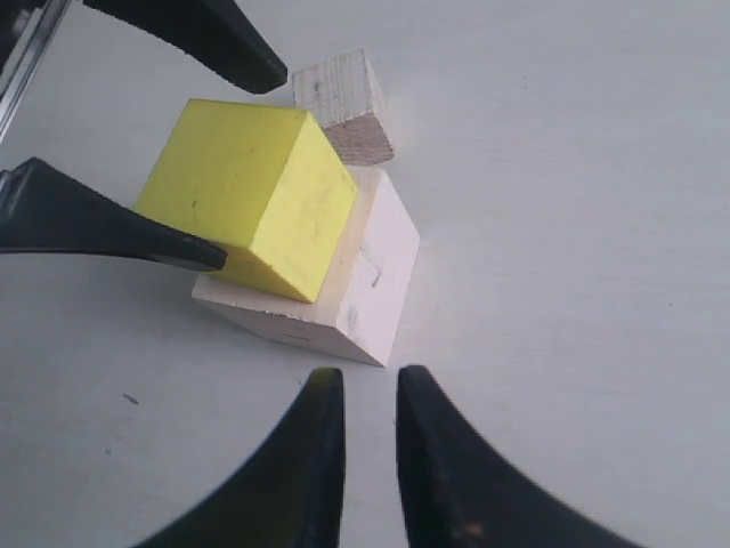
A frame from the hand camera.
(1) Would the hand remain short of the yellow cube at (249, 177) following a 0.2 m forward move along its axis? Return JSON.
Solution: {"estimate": false}
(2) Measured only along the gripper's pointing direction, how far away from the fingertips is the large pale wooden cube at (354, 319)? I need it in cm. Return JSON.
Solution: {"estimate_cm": 13.3}
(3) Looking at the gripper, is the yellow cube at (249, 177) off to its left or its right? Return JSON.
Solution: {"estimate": "left"}
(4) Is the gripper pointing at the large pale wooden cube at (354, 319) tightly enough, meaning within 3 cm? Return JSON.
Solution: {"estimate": false}
